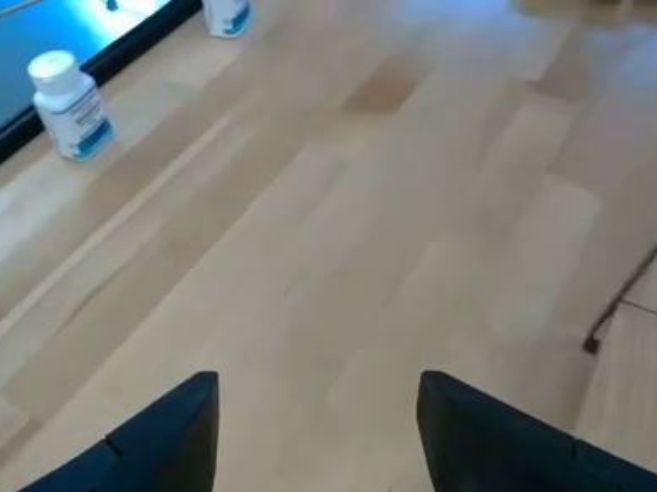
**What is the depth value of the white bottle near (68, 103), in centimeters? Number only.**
45.9

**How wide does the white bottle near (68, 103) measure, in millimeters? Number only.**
55

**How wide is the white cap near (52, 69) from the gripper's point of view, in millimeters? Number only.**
39

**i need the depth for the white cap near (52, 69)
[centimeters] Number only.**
44.6

